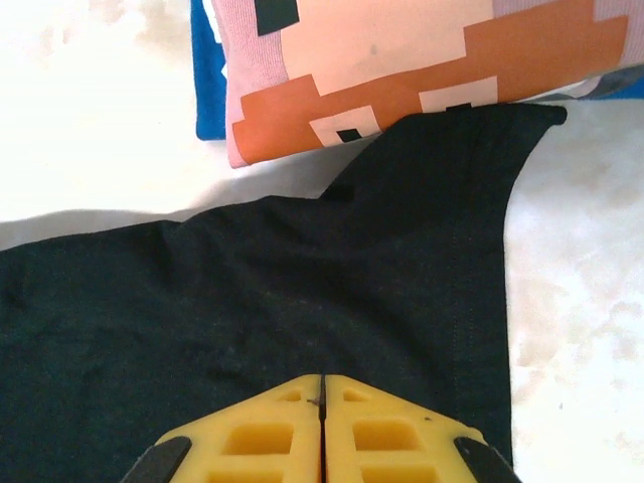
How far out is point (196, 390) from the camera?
18.4 centimetres

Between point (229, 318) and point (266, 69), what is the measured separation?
0.342 feet

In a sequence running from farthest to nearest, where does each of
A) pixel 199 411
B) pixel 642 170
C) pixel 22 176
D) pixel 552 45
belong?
pixel 22 176, pixel 199 411, pixel 642 170, pixel 552 45

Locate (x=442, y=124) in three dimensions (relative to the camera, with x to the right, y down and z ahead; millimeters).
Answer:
(39, -39, 127)

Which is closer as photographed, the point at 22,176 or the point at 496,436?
the point at 496,436

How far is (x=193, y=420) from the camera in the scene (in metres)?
0.185

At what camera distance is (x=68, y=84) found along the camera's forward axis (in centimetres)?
20.2

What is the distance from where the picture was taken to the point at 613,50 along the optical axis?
0.304ft

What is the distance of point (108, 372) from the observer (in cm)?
19.2

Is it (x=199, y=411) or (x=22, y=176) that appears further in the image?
(x=22, y=176)

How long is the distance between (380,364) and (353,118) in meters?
0.099

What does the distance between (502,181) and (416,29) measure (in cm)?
8.3

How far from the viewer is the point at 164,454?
0.059 meters

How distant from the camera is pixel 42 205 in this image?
20.5cm

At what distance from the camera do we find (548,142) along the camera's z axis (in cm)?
16.2

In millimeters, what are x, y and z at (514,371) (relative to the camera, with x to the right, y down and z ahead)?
(81, 53, 165)

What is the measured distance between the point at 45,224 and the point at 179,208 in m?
0.077

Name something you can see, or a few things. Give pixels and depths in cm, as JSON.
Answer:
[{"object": "pink t-shirt", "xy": [403, 60], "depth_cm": 10.5}]
